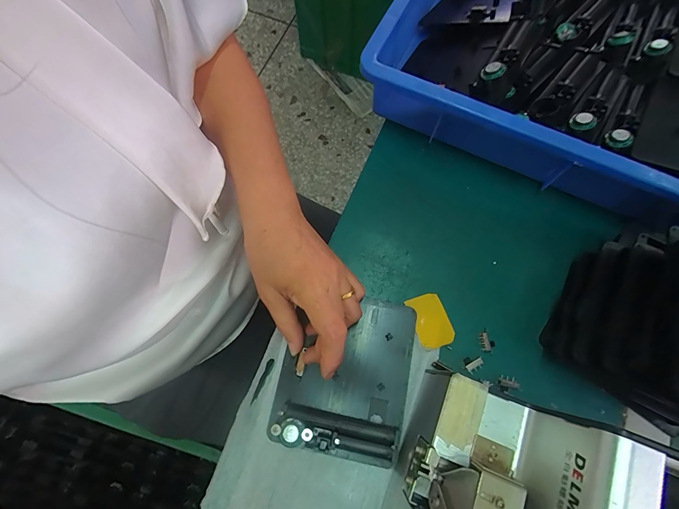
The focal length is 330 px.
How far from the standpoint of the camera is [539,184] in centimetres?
34.2

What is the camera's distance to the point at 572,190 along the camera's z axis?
0.33 m

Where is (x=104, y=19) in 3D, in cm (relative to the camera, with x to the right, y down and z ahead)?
(-13.1, -13.0, 18.6)

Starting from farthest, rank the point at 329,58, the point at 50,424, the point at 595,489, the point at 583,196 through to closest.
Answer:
the point at 329,58
the point at 50,424
the point at 583,196
the point at 595,489

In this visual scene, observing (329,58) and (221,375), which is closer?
(221,375)

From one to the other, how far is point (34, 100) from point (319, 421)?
0.27 metres

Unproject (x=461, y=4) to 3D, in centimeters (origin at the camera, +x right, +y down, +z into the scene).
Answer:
(15.1, -30.9, 41.3)

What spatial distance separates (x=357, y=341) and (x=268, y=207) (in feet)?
0.47

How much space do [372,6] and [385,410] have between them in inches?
46.99

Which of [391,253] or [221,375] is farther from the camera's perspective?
[221,375]

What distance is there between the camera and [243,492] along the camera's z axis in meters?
0.26

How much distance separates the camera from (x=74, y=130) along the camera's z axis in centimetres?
17.3

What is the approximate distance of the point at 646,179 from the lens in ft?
0.89

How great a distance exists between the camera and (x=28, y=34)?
155 millimetres

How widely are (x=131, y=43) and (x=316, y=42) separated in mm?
1249

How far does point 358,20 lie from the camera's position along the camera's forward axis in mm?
1115

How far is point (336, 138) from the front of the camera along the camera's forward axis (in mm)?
1220

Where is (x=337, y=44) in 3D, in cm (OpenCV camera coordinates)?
(-0.8, -77.6, 123.2)

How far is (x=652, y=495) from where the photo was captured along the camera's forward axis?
0.15 metres

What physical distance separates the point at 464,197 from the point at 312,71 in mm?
1221

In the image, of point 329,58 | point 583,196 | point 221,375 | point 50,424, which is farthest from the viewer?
point 329,58

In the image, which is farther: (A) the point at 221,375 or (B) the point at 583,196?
(A) the point at 221,375

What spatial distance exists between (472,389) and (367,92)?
1.27m
